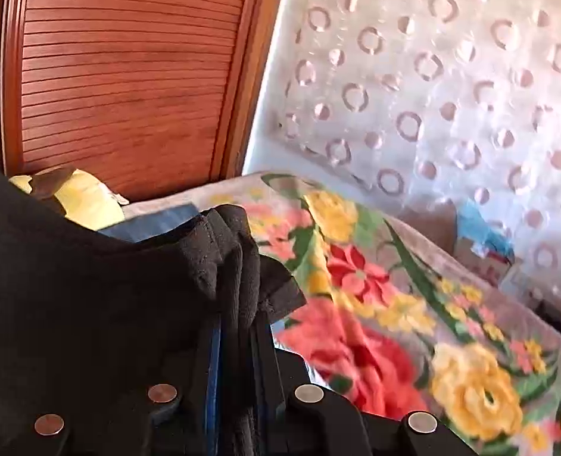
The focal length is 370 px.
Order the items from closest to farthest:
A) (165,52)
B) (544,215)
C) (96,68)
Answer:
1. (96,68)
2. (165,52)
3. (544,215)

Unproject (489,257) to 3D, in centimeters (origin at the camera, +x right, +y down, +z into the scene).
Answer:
(94.7, 12.6, 148.7)

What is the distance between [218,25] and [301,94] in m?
1.142

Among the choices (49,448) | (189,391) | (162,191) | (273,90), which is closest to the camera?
(49,448)

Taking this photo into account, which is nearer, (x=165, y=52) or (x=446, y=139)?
(x=165, y=52)

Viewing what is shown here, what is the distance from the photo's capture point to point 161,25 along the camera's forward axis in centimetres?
75.6

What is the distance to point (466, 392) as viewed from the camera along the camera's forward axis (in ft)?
2.307

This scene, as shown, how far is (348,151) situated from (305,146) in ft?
0.843

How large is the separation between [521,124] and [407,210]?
755 millimetres

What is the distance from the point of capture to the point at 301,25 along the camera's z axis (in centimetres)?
184.7

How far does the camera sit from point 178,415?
0.066 m

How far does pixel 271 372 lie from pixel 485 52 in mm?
1870

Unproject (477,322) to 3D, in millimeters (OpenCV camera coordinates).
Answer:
(572, 262, 934)

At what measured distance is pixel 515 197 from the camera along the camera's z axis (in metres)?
1.555

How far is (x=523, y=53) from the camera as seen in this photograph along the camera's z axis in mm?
1323

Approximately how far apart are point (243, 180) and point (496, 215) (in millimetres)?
1293

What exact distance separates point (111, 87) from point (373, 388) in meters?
0.831

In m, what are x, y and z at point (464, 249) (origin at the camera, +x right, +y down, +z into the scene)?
(0.832, 0.093, 1.531)

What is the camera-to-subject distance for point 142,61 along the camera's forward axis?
0.765 m

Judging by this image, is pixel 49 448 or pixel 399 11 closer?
pixel 49 448

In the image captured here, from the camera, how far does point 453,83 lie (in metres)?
1.554

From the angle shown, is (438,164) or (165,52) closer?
(165,52)

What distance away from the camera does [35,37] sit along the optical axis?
51.1 centimetres
